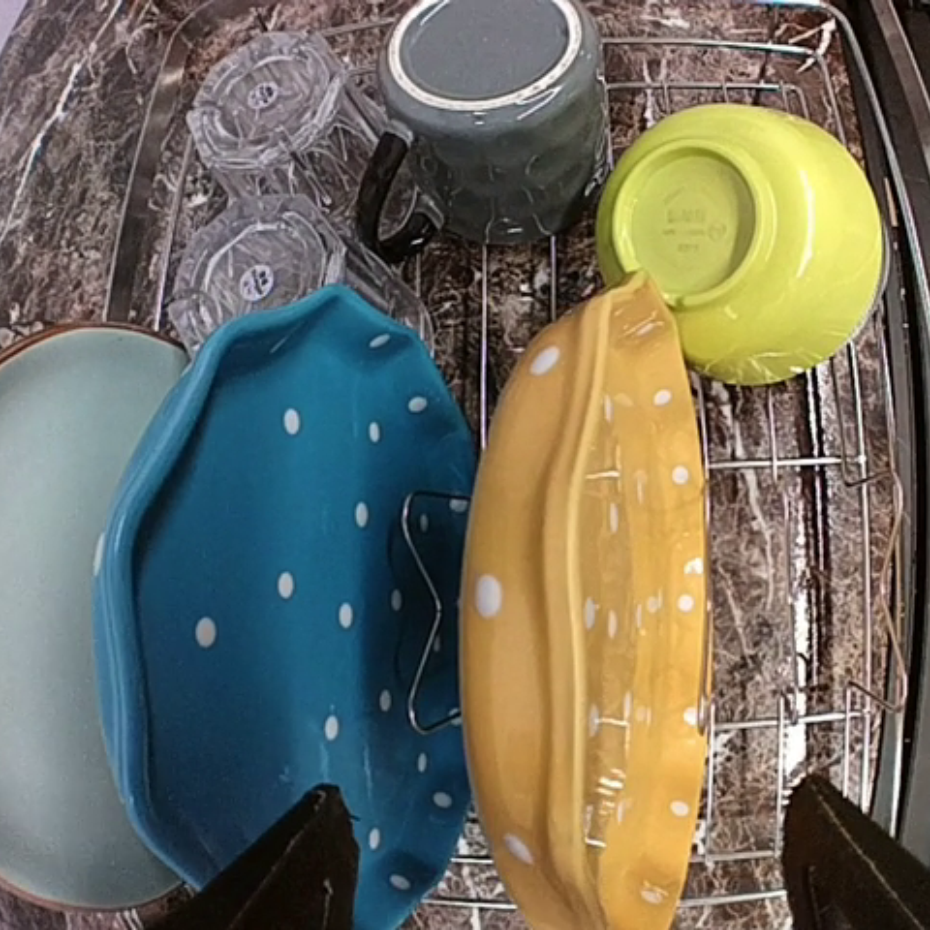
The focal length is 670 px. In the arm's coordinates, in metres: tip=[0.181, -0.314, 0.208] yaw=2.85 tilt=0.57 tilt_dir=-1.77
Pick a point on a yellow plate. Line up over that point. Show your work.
Yellow plate: at (586, 640)
Going straight down, the gripper lands at: (571, 817)
Offset right in the image: about 0.002 m
Offset up in the image: about 0.028 m
Image right, in the arm's axes = (cos(yaw), sin(yaw)) = (cos(2.85), sin(2.85)) = (-0.958, 0.287)
Image up, in the arm's axes = (-sin(yaw), cos(yaw)) = (-0.287, -0.958)
Move = offset right * image right + offset up * image up = 0.002 * (-0.958, 0.287) + 0.028 * (-0.287, -0.958) = (-0.010, -0.026) m
Target = tip + move = (0.181, -0.314) + (-0.010, -0.026) = (0.171, -0.340) m
Length of the move = sqrt((-0.010)^2 + (-0.026)^2) = 0.028 m
Already lined up (within 0.02 m)? 0.028 >= 0.02, so no
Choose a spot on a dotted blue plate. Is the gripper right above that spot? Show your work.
Dotted blue plate: at (264, 601)
Going straight down, the gripper lands at: (571, 817)
Offset right in the image: about -0.081 m
Offset up in the image: about 0.030 m
Image right, in the arm's axes = (cos(yaw), sin(yaw)) = (cos(2.85), sin(2.85)) = (-0.958, 0.287)
Image up, in the arm's axes = (-sin(yaw), cos(yaw)) = (-0.287, -0.958)
Move = offset right * image right + offset up * image up = -0.081 * (-0.958, 0.287) + 0.030 * (-0.287, -0.958) = (0.069, -0.052) m
Target = tip + move = (0.181, -0.314) + (0.069, -0.052) = (0.250, -0.366) m
Length of the move = sqrt(0.069^2 + (-0.052)^2) = 0.086 m
Lined up (within 0.02 m)? 0.086 >= 0.02, so no
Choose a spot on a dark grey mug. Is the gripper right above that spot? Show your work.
Dark grey mug: at (491, 86)
Going straight down, the gripper lands at: (571, 817)
Offset right in the image: about -0.028 m
Offset up in the image: about 0.197 m
Image right, in the arm's axes = (cos(yaw), sin(yaw)) = (cos(2.85), sin(2.85)) = (-0.958, 0.287)
Image up, in the arm's axes = (-sin(yaw), cos(yaw)) = (-0.287, -0.958)
Move = offset right * image right + offset up * image up = -0.028 * (-0.958, 0.287) + 0.197 * (-0.287, -0.958) = (-0.030, -0.197) m
Target = tip + move = (0.181, -0.314) + (-0.030, -0.197) = (0.151, -0.511) m
Length of the move = sqrt((-0.030)^2 + (-0.197)^2) = 0.199 m
Lined up (within 0.02 m)? 0.199 >= 0.02, so no
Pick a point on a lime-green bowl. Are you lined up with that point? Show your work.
Lime-green bowl: at (741, 204)
Going straight down, the gripper lands at: (571, 817)
Offset right in the image: about 0.053 m
Offset up in the image: about 0.151 m
Image right, in the arm's axes = (cos(yaw), sin(yaw)) = (cos(2.85), sin(2.85)) = (-0.958, 0.287)
Image up, in the arm's axes = (-sin(yaw), cos(yaw)) = (-0.287, -0.958)
Move = offset right * image right + offset up * image up = 0.053 * (-0.958, 0.287) + 0.151 * (-0.287, -0.958) = (-0.094, -0.129) m
Target = tip + move = (0.181, -0.314) + (-0.094, -0.129) = (0.087, -0.443) m
Length of the move = sqrt((-0.094)^2 + (-0.129)^2) = 0.160 m
Lined up (within 0.02 m)? 0.160 >= 0.02, so no
